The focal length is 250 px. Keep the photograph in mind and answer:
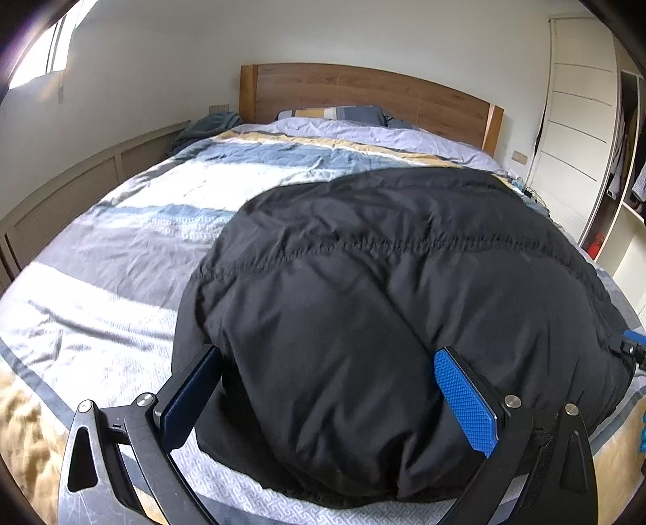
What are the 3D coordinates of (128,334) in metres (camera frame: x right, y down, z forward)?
(-0.218, 0.066, 0.204)

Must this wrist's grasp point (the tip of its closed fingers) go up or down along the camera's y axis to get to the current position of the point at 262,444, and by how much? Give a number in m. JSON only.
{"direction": "down", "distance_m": 0.044}

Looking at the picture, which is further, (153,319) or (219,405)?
(153,319)

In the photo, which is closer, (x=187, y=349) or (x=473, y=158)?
(x=187, y=349)

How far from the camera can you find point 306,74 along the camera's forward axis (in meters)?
1.231

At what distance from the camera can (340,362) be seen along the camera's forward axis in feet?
0.354

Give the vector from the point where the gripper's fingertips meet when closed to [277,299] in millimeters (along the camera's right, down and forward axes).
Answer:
(-27, -21, 3)

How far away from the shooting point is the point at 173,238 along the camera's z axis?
34.9cm

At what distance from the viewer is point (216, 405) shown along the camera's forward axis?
0.332 feet

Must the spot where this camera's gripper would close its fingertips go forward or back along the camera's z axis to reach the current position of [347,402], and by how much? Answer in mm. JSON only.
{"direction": "back", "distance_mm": 33}

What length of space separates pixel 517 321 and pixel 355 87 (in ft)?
5.564

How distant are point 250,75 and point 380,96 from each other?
2.920 feet

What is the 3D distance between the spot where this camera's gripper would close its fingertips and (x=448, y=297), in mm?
73

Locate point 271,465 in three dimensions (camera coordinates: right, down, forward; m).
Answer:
(-0.026, 0.090, 0.090)

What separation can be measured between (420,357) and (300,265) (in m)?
0.087

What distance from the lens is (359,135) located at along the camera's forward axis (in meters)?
1.181

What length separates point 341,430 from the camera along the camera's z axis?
0.091 meters

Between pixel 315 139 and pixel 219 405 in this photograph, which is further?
pixel 315 139

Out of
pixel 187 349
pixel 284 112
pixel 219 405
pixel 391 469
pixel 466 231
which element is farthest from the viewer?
pixel 284 112

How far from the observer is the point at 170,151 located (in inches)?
51.83

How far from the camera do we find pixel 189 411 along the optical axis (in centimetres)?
7.2

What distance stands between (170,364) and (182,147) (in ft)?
5.254

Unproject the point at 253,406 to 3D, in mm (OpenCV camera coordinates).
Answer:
(-34, 61, 101)

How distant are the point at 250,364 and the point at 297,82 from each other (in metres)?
1.751

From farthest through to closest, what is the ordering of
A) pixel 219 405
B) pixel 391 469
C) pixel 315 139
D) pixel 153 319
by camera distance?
pixel 315 139, pixel 153 319, pixel 219 405, pixel 391 469

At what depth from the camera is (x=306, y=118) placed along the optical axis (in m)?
1.231

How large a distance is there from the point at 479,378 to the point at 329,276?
94mm
